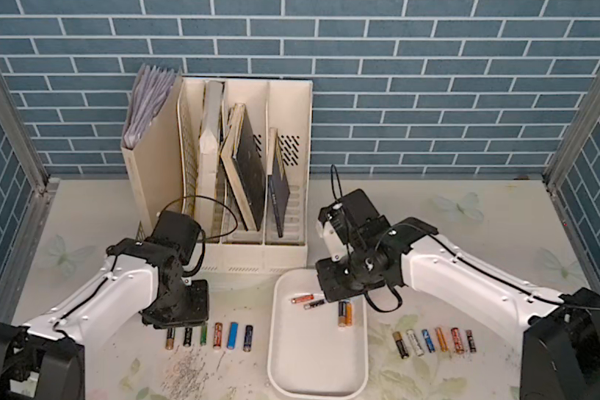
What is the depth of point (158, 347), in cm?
96.9
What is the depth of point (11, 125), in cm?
112.9
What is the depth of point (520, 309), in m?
0.53
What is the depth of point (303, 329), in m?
1.00
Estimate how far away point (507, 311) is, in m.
0.54
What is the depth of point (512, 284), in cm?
56.0
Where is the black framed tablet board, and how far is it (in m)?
(243, 168), 0.993 m
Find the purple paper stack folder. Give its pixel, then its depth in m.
(156, 84), 0.967 m
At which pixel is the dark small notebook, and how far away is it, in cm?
(279, 191), 119.8 cm
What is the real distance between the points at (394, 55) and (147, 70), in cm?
46.6
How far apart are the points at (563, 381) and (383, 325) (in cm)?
50.9
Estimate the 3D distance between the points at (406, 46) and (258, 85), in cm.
28.6
